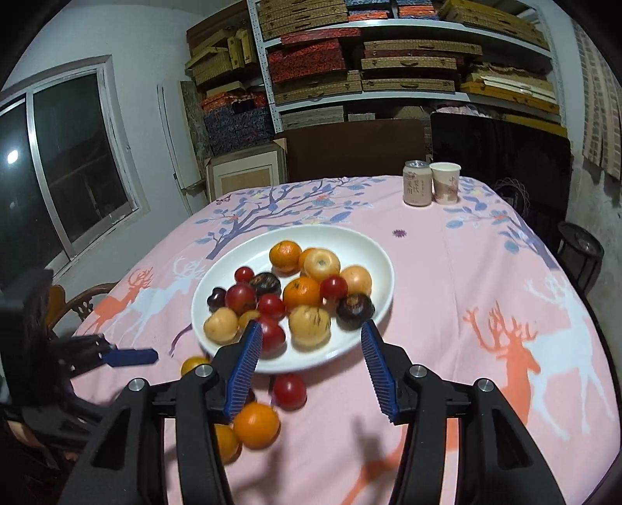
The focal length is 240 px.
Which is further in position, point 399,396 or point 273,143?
point 273,143

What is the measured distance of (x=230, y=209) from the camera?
645 millimetres

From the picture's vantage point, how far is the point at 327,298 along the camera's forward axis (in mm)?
251

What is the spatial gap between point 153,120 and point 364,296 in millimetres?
1677

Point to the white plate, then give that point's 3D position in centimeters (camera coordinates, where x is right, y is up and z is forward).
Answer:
[350, 241], at (5.5, 3.4, 34.8)

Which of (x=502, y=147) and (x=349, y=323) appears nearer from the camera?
(x=349, y=323)

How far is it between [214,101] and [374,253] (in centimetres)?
178.1

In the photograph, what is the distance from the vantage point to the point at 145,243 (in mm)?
1231

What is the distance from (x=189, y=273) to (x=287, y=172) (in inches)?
46.20

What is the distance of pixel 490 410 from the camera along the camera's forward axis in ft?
0.165

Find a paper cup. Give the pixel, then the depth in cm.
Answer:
(445, 183), 43.0 cm

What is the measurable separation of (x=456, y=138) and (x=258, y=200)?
1057 mm

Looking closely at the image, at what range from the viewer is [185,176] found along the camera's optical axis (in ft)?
4.721

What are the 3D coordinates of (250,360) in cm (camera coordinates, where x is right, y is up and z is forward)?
(-2.6, -4.0, 9.2)

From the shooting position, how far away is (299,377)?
0.195 meters

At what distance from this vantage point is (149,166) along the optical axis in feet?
3.817

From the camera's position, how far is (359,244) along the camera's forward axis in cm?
33.6

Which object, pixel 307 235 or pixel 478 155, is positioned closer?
pixel 307 235

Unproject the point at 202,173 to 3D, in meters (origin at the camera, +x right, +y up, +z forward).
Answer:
(-0.825, 0.685, 1.571)

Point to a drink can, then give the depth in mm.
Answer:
[417,188], 450 mm

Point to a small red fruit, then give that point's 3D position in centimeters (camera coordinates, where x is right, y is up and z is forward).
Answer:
(289, 391), at (-2.0, -10.7, 18.1)
